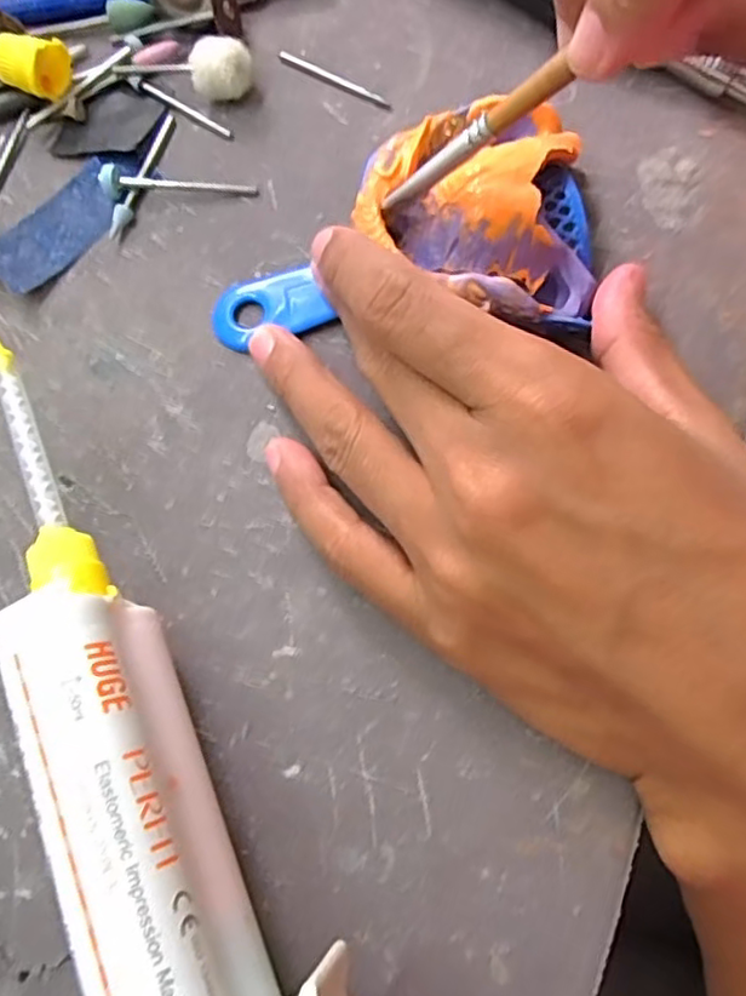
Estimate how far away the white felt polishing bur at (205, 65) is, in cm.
23.3
